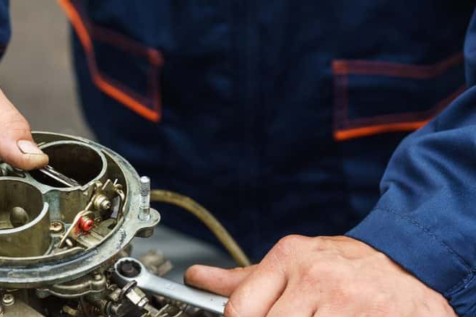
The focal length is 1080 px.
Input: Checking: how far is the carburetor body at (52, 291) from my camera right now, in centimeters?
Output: Around 63.0 cm
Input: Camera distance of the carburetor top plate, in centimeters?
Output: Around 64.7 cm
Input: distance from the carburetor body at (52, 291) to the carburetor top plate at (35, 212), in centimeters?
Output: Around 5.1 cm
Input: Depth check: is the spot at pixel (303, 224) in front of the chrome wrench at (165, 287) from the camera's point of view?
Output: No
